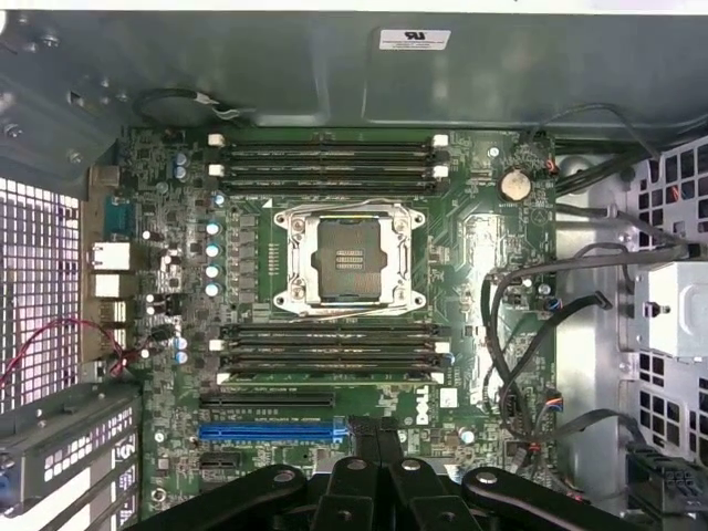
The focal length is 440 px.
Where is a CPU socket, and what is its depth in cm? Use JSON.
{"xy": [347, 249], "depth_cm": 30.2}
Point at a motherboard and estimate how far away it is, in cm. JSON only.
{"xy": [289, 276], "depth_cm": 30.1}
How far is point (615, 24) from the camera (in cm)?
17.1
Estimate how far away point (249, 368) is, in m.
0.30
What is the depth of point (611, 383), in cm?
32.0
